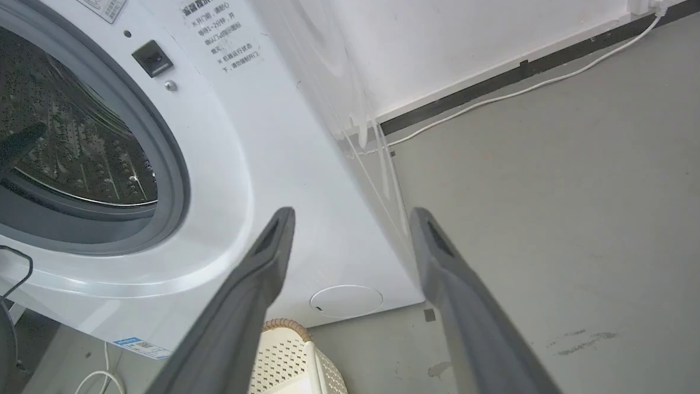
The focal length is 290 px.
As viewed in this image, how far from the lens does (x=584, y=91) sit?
0.653 meters

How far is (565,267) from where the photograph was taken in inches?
17.55

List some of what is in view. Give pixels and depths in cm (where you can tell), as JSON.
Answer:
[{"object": "white cable", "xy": [501, 97]}, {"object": "wall", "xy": [471, 35], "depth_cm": 69.0}]

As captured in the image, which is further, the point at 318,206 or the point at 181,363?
the point at 318,206

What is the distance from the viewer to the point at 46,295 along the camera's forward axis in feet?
1.377

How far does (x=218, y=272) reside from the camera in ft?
1.253

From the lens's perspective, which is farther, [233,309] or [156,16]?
[156,16]

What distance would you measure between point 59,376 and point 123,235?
0.826 meters

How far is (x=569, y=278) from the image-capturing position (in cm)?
43.4

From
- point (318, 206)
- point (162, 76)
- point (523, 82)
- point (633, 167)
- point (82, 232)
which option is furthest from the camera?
point (523, 82)

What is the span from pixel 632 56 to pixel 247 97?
2.913 ft

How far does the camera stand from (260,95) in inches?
8.70

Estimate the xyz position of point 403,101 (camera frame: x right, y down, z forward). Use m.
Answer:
(0.145, -0.263, 0.806)

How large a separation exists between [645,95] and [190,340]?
849 millimetres

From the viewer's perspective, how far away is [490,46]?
70.6cm

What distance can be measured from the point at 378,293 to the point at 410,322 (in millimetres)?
98

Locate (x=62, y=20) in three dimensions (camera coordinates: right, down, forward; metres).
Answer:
(-0.212, -0.130, 0.198)

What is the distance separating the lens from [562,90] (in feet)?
2.241
